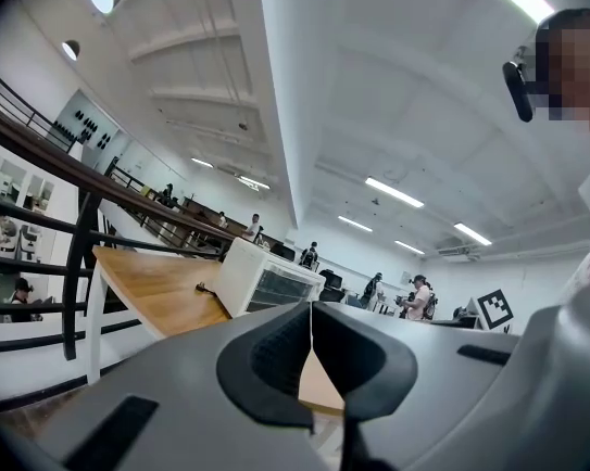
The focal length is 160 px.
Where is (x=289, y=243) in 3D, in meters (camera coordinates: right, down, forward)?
(-0.183, 0.271, 5.432)

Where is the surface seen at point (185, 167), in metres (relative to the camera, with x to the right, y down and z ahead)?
(-4.189, -2.480, 5.333)

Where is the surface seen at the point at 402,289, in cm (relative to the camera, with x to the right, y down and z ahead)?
(374.7, 197.0, 499.5)

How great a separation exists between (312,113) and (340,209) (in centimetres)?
387.4

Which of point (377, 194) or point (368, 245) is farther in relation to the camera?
point (368, 245)

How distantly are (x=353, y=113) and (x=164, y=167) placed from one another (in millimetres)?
6175

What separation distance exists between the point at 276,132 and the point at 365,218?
4731 mm

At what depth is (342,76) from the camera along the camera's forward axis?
1762 millimetres

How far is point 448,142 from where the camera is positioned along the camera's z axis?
183.5 cm

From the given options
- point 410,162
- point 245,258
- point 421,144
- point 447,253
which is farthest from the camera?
point 447,253

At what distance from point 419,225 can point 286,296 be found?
5.556 metres

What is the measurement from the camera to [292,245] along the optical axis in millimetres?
5426

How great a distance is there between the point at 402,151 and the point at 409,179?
0.843 metres

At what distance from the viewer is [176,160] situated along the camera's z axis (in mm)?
5070

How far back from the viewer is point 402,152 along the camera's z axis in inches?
100.38

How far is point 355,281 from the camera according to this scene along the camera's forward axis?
5.158m

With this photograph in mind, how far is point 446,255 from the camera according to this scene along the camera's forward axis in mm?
4030

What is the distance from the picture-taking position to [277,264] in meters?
0.579

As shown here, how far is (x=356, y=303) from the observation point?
2808 millimetres

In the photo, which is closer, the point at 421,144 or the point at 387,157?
the point at 421,144

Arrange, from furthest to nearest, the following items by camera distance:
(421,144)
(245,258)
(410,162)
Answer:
(410,162), (421,144), (245,258)

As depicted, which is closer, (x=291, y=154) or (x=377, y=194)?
(x=291, y=154)

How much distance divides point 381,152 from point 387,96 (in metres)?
1.210
